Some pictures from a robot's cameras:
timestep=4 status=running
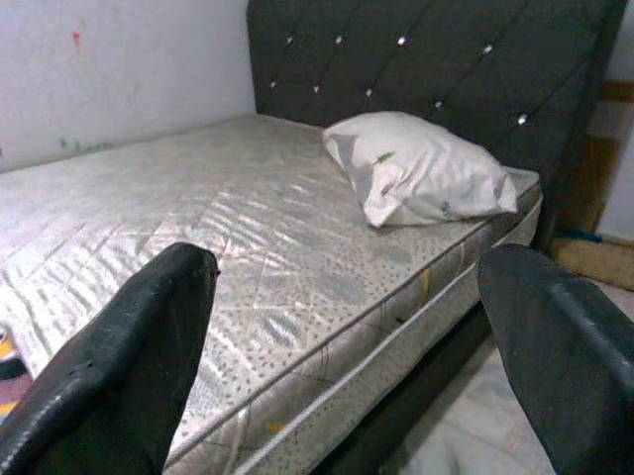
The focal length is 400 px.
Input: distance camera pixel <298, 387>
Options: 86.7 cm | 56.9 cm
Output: 56.9 cm
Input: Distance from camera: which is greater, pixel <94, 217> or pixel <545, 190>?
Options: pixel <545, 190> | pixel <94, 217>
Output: pixel <545, 190>
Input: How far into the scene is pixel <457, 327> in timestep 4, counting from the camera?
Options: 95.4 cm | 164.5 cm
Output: 95.4 cm
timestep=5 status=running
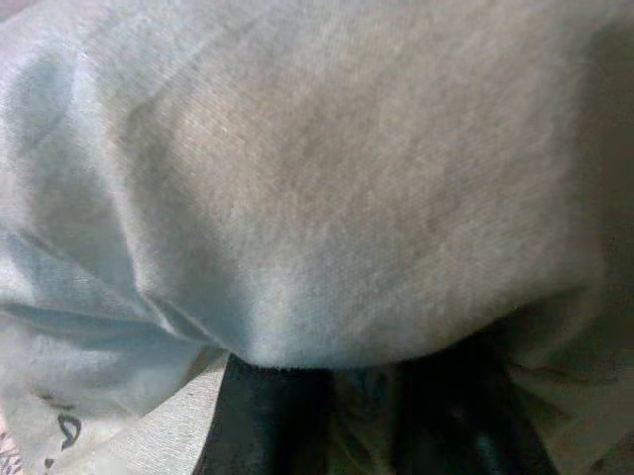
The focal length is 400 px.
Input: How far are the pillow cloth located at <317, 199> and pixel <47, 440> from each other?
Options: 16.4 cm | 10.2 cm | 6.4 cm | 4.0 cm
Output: 16.4 cm
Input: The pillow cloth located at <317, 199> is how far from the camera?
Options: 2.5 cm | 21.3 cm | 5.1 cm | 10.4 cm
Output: 5.1 cm
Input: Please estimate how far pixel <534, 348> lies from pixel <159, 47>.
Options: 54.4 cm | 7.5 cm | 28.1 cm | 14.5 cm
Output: 7.5 cm
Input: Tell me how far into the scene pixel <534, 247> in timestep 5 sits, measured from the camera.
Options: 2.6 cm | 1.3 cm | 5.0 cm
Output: 5.0 cm
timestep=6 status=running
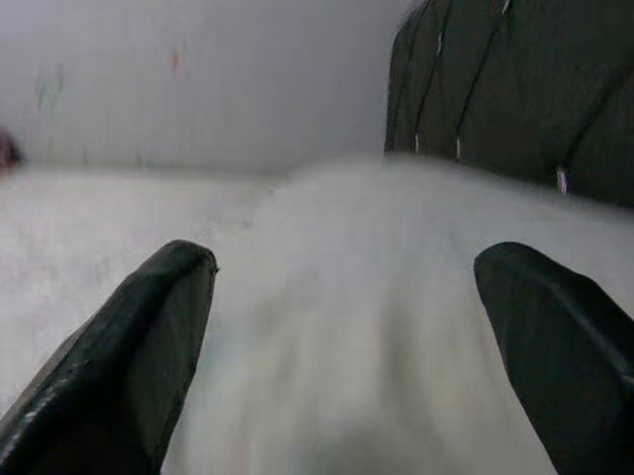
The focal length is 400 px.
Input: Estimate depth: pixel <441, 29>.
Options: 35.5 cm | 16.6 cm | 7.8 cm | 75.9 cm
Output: 75.9 cm
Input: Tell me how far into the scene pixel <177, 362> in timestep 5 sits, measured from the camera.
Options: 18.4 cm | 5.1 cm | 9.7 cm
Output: 9.7 cm
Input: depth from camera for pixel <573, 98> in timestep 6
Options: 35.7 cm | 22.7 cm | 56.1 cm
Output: 35.7 cm
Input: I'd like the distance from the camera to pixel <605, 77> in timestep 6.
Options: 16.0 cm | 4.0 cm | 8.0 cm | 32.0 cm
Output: 32.0 cm
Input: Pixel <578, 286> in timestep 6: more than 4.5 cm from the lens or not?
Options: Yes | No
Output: Yes
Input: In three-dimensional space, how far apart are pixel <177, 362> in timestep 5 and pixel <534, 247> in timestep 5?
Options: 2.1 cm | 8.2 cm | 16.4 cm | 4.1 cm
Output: 8.2 cm
